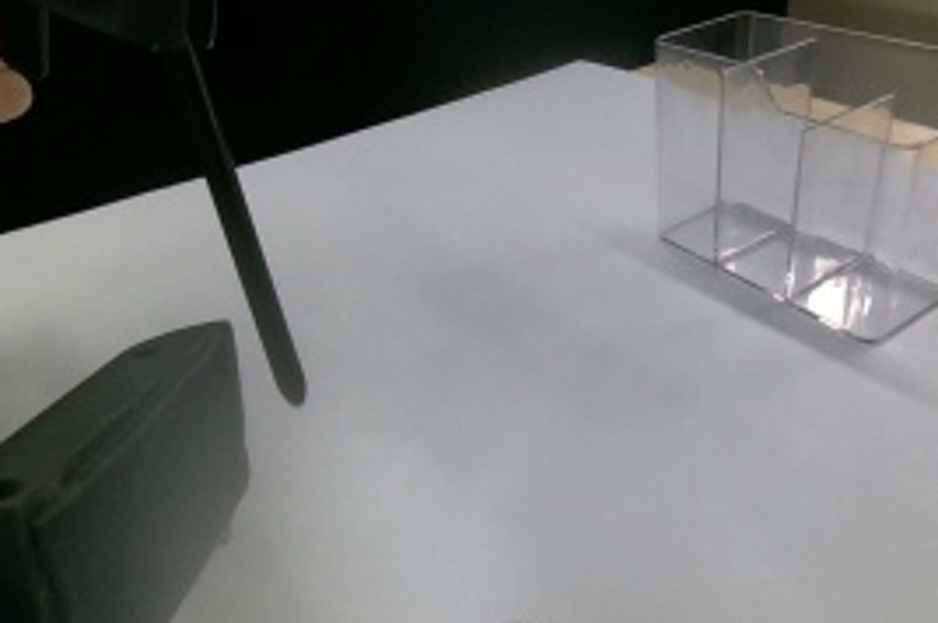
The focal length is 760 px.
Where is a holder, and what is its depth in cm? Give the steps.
Location: (757, 145)
Endpoints: (785, 301), (836, 29)
Apparent span = √((836 − 785)² + (301 − 29)²) = 277 px
Real span ≈ 11.8 cm
Distance = focal length × real span ÷ apparent span = 760 × 11.8 ÷ 277 = 32.4 cm
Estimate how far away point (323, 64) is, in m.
0.844
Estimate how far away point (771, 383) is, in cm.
28.9
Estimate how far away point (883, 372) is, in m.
0.287
